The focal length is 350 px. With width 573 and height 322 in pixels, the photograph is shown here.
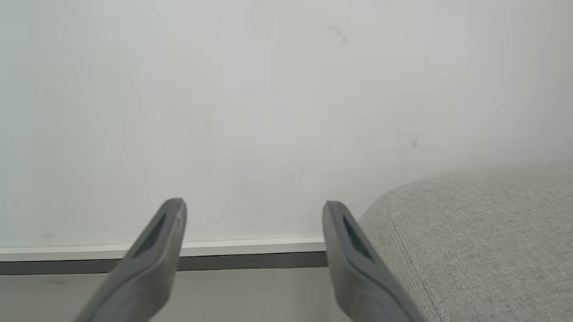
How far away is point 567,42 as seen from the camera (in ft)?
1.688

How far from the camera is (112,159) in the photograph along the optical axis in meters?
0.567

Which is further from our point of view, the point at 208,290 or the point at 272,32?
the point at 208,290

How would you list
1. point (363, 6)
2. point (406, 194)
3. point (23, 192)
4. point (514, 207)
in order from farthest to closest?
point (23, 192) > point (363, 6) > point (406, 194) > point (514, 207)

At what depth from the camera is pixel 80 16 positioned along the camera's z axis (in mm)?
468

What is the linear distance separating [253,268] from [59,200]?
1.278ft

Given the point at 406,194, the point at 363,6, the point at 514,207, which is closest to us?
the point at 514,207

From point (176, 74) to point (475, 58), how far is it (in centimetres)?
43.1

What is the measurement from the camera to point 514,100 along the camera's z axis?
1.809 ft

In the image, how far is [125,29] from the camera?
480 mm

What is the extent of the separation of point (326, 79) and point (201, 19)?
0.195 metres

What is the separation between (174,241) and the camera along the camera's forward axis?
0.296 feet

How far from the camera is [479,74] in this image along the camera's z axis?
0.531 m

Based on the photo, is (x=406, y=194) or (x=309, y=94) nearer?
(x=406, y=194)

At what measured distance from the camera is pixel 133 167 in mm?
576

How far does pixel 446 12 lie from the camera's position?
491mm

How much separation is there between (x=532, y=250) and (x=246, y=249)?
49.5 centimetres

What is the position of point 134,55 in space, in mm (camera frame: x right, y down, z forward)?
(-221, -152, 495)

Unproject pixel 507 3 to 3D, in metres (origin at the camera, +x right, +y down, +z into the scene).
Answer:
(0.291, -0.209, 0.488)

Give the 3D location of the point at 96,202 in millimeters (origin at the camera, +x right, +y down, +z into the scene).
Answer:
(-350, 76, 605)

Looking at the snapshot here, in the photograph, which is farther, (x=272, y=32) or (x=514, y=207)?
(x=272, y=32)

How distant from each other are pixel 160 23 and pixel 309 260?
48.8 cm

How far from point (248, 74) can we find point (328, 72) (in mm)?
116
